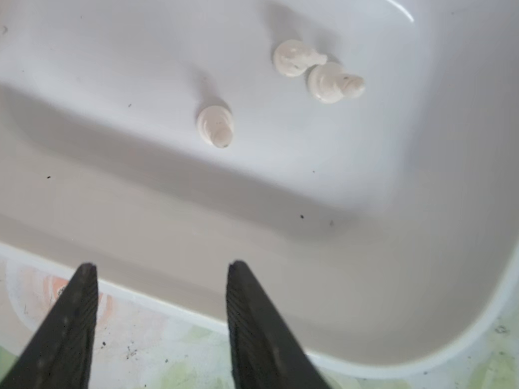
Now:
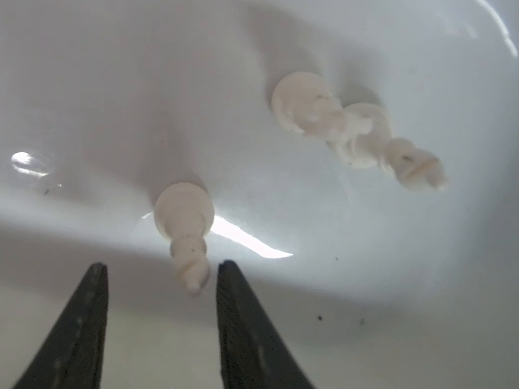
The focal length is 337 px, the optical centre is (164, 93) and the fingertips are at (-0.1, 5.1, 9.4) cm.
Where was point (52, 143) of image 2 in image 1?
[136, 75]
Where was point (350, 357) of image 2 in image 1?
[324, 249]
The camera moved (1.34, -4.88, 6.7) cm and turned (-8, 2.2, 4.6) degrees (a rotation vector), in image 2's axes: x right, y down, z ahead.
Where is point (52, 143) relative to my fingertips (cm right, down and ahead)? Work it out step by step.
In image 1: (136, 75)
Lens distortion: small
With the camera's turn undone = (136, 75) rotated by (8, -2.2, -4.6) degrees = (119, 30)
Disparity in y = 30 − 143 = -113 px
Pixels from centre = 30 − 93 = -63 px
Depth = (focal length × move down − pixels from centre × move ahead) / disparity = (337 × (-4.88) − (-63) × 6.7) / (-113) = (-1644.56 − (-422.1)) / (-113) = -1222.46 / (-113) = 10.8 cm
Right of the camera = (x − centre x) × depth / focal length = (52 − 164) × 10.8 / 337 = -3.6 cm
Down from the camera = (y − centre y) × depth / focal length = (143 − 93) × 10.8 / 337 = 1.6 cm
Offset = (right, down, depth) − fingertips = (-3.6, 1.6, 10.8) − (-0.1, 5.1, 9.4) = (-3.5, -3.5, 1.4) cm
Between the fingers? no
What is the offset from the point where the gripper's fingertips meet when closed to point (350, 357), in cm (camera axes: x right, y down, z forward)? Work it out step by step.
In image 1: (324, 249)
Lens distortion: small
With the camera's turn undone = (324, 249) rotated by (8, -2.2, -4.6) degrees = (310, 181)
Disparity in y = 181 − 357 = -176 px
Pixels from centre = 181 − 93 = 88 px
Depth = (focal length × move down − pixels from centre × move ahead) / disparity = (337 × (-4.88) − 88 × 6.7) / (-176) = (-1644.56 − 589.6) / (-176) = -2234.16 / (-176) = 12.7 cm
Right of the camera ≈ 7.1 cm
Down from the camera ≈ 9.4 cm
Offset = (right, down, depth) − fingertips = (7.1, 9.4, 12.7) − (-0.1, 5.1, 9.4) = (7.2, 4.3, 3.3) cm
Between the fingers? no
